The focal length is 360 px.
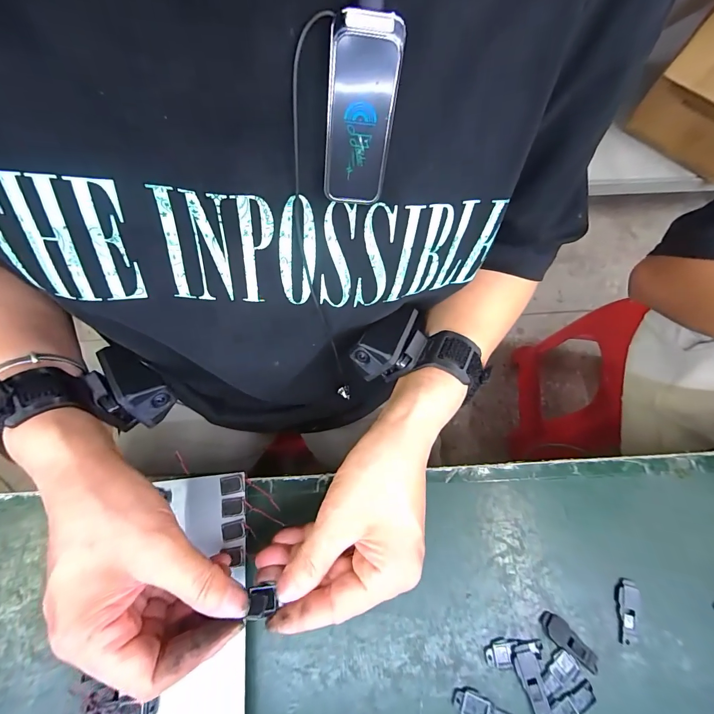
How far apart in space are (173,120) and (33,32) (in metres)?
0.045

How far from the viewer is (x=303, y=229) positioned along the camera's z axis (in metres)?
0.184

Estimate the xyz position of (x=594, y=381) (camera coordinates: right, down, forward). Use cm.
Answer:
(69.9, 7.3, 105.7)

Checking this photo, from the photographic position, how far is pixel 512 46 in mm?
149

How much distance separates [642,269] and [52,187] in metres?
0.542

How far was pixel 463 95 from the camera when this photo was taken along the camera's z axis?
6.11 inches

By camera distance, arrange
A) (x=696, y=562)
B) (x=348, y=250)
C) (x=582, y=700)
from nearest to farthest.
(x=348, y=250)
(x=582, y=700)
(x=696, y=562)

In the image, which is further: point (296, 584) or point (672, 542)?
point (672, 542)

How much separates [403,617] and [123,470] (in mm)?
215

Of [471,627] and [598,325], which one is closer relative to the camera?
[471,627]

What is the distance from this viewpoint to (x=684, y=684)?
247mm

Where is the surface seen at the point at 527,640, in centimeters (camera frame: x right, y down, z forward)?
(12.1, 20.0, 25.4)

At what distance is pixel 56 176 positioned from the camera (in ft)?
0.502

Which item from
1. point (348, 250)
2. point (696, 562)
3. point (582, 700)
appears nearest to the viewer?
point (348, 250)

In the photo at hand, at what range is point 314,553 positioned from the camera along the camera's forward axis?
203mm

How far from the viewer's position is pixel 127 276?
0.187 m

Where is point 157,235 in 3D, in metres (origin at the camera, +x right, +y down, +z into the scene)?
(-0.099, -0.060, 0.178)

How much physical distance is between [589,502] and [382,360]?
0.207 metres

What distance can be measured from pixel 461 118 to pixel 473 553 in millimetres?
285

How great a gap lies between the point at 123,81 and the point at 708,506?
451mm

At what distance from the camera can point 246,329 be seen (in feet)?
0.742

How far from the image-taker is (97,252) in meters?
0.175
